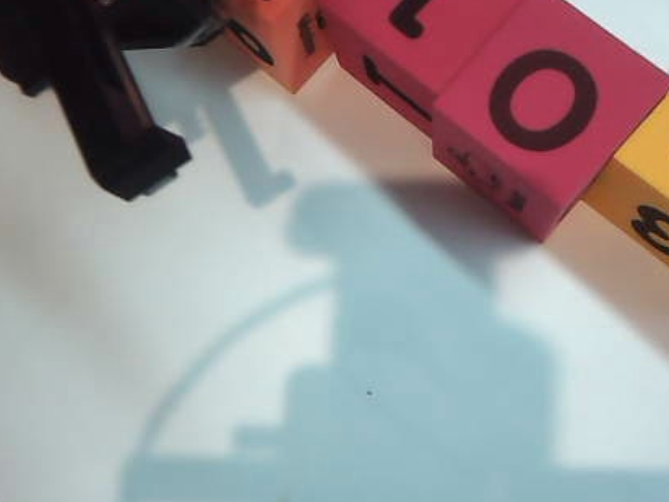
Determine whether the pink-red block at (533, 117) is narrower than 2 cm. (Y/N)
N

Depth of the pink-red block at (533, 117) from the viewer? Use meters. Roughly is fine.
I'd say 0.22 m.

